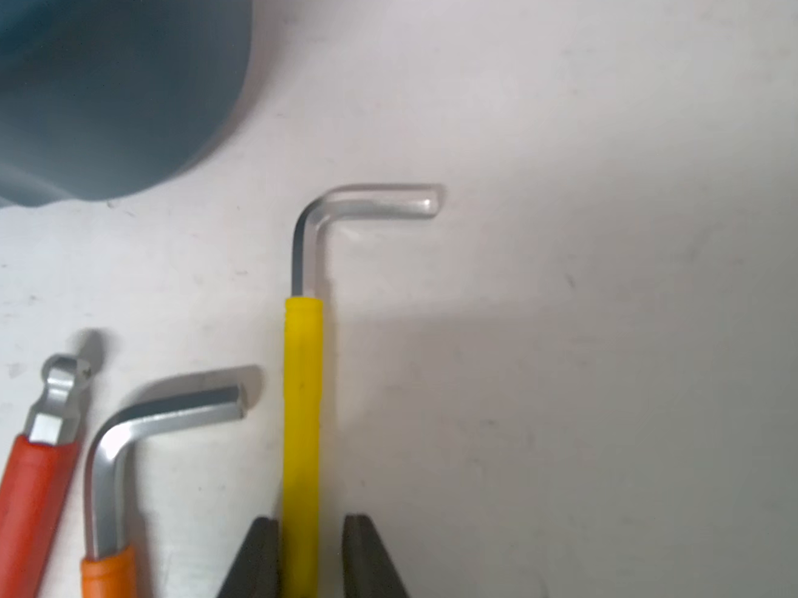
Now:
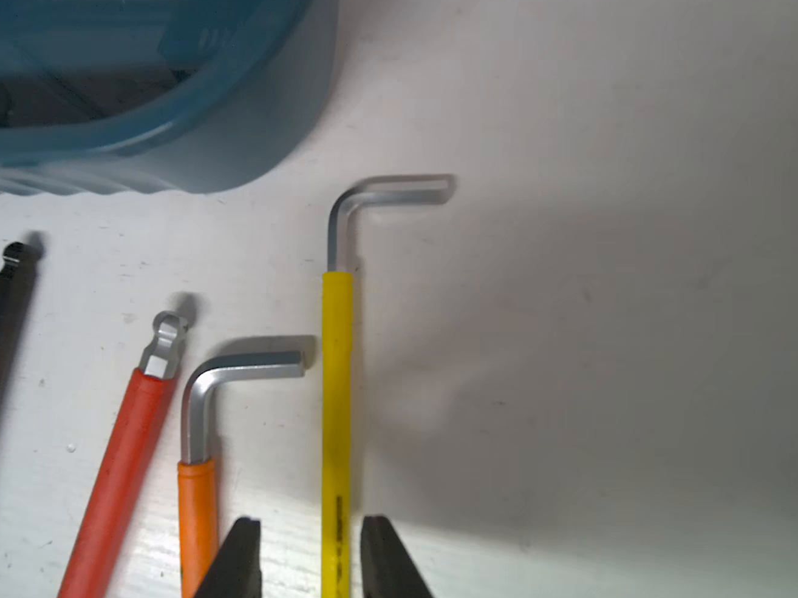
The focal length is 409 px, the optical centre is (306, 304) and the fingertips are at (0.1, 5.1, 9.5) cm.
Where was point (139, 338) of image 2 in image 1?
[28, 394]
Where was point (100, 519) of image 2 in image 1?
out of view
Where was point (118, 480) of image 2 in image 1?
out of view
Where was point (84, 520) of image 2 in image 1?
out of view
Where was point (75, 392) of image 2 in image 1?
out of view
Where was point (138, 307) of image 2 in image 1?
[27, 355]
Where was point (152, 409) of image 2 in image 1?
[44, 488]
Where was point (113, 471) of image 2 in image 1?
out of view
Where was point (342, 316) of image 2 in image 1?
[311, 352]
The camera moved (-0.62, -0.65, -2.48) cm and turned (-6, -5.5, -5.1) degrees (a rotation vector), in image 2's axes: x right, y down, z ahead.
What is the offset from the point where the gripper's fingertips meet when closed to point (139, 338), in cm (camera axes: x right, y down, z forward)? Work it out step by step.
In image 1: (28, 394)
Lens distortion: small
Corrected for the turn = (28, 394) rotated by (6, 5.5, 5.1) degrees = (81, 325)
Shift in x = 81 − 139 = -58 px
Pixels from centre = 81 − 306 = -225 px
Depth = (focal length × move right − pixels from centre × move ahead) ÷ shift = (409 × (-0.62) − (-225) × (-2.48)) ÷ (-58) = (-253.58 − 558) ÷ (-58) = -811.58 ÷ (-58) = 14.0 cm
Right of the camera = (x − centre x) × depth ÷ focal length = (139 − 306) × 14.0 ÷ 409 = -5.7 cm
Down from the camera = (y − centre y) × depth ÷ focal length = (338 − 304) × 14.0 ÷ 409 = 1.2 cm
Offset = (right, down, depth) − fingertips = (-5.7, 1.2, 14.0) − (0.1, 5.1, 9.5) = (-5.8, -3.9, 4.5) cm
Would the fingertips close on that exact spot? no
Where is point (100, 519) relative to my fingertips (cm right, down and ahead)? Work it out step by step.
In image 1: out of view, so can't triangulate
Estimated depth ≈ 13.1 cm
Right of the camera ≈ -6.6 cm
Down from the camera ≈ 6.5 cm
Offset = (right, down, depth) − fingertips = (-6.6, 6.5, 13.1) − (0.1, 5.1, 9.5) = (-6.7, 1.4, 3.6) cm
Would the fingertips close on that exact spot? no
